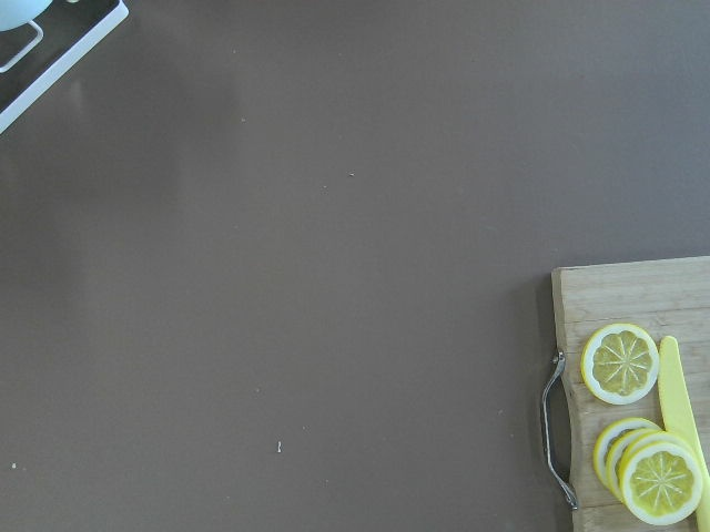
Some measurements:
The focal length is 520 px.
How far away from the viewer does pixel x=615, y=435 sit?
About 36.7 cm
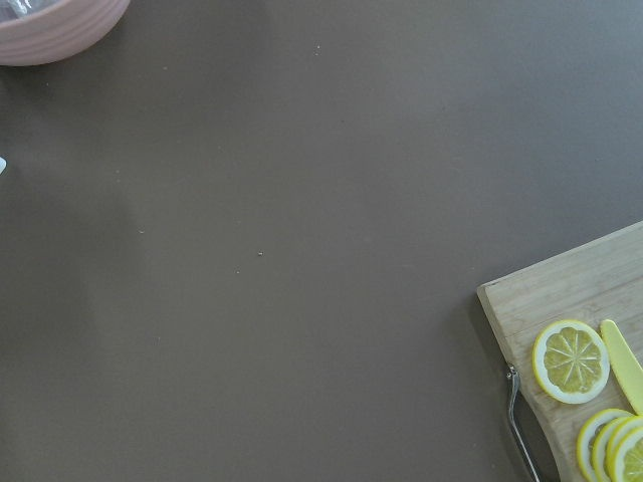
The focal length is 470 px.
How far away from the viewer does pixel x=380, y=362 sit?
About 34.3 cm
